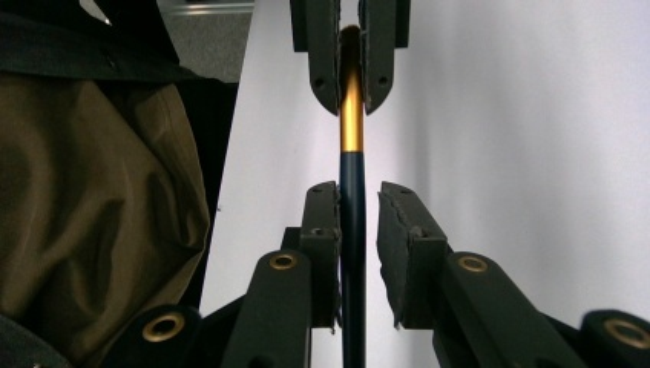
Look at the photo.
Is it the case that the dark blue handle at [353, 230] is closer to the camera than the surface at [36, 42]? yes
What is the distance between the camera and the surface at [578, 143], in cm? 18.9 cm
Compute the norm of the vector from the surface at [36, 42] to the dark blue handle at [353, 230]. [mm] 348 mm
